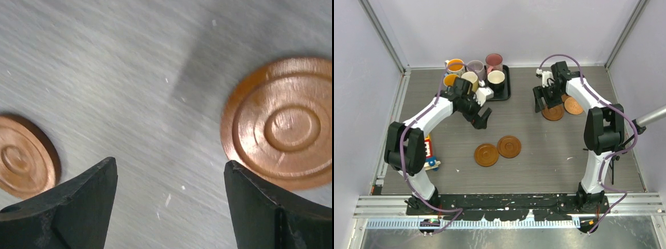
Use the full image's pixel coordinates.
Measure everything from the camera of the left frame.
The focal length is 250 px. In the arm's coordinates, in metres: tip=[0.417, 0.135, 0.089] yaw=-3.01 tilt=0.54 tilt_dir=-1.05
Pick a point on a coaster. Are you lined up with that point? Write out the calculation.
Coaster: pixel (299, 122)
Where the gripper would land: (190, 123)
Offset right in the picture ≈ 0.085 m
Offset up in the picture ≈ 0.010 m
Picture right, in the arm's axes = (cos(yaw), sin(yaw)) = (cos(-3.01), sin(-3.01)) = (-0.991, -0.131)
Picture up, in the arm's axes = (-sin(yaw), cos(yaw)) = (0.131, -0.991)
Move = offset right × picture right + offset up × picture up = 0.085 × (-0.991, -0.131) + 0.010 × (0.131, -0.991) = (-0.083, -0.021) m
Goal = tip + move = (0.417, 0.135) + (-0.083, -0.021) = (0.334, 0.114) m
Distance to move = √((-0.083)² + (-0.021)²) = 0.086 m
Lined up (within 0.02 m)? 0.086 ≥ 0.02, so no
